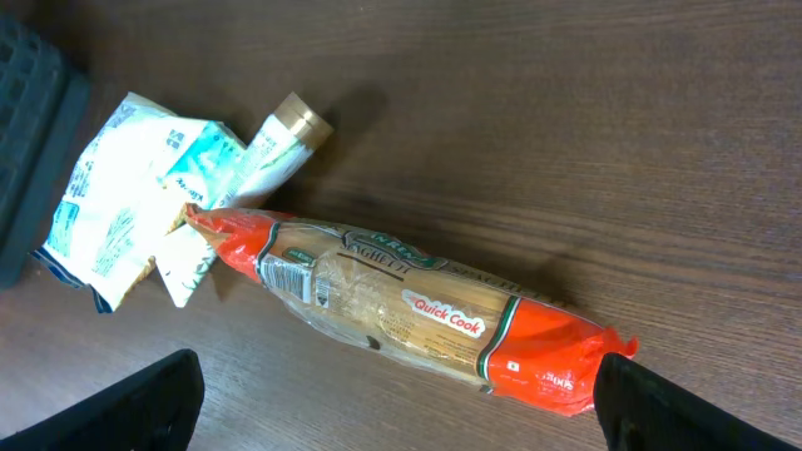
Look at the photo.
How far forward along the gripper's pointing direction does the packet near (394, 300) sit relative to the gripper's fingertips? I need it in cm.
12.9 centimeters

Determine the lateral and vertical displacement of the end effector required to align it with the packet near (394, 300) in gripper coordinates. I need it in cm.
0.3 centimeters to the left, 7.0 centimeters down

